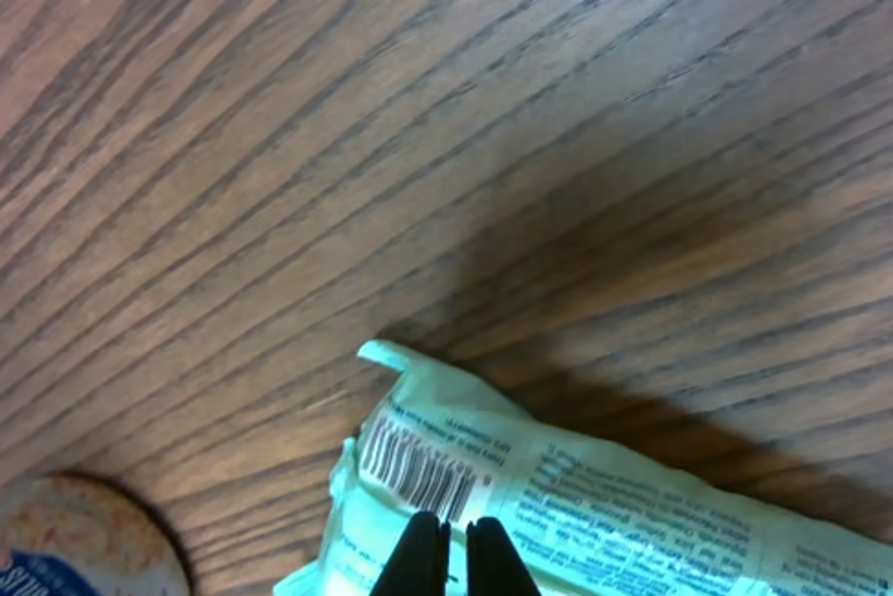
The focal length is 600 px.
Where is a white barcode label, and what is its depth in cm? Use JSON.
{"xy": [433, 479], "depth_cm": 12.4}
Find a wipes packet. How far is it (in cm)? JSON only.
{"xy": [683, 571], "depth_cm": 11.3}
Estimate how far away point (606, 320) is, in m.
0.122
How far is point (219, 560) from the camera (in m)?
0.164
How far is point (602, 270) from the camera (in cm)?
11.9
